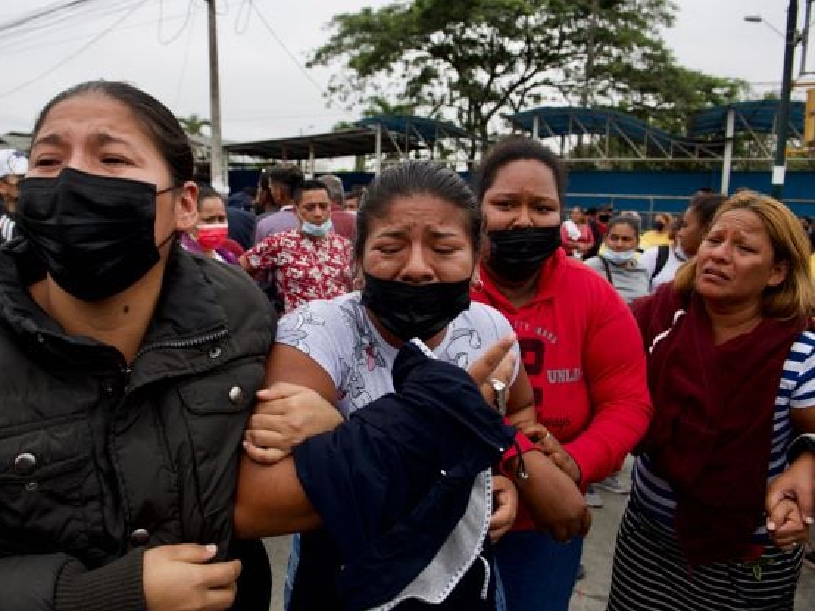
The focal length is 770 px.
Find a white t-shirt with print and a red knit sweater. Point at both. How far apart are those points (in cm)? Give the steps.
White t-shirt with print: at (371, 351), depth ≈ 122.5 cm
Red knit sweater: at (580, 365), depth ≈ 146.1 cm
Offset in the image plane ≈ 40.2 cm
Depth offset = 146.1 - 122.5 = 23.6 cm
Straight-line distance = √(offset in the image plane² + depth offset²) = √(40.2² + 23.6²) = 46.6 cm
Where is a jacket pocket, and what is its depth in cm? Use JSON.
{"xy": [28, 483], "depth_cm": 92.5}
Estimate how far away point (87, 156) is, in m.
1.03
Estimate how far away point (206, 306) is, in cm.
107.5
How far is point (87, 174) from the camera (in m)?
1.02
